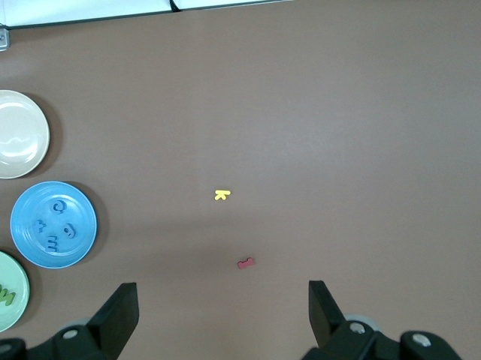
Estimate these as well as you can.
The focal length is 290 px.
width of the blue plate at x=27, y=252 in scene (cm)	20.0
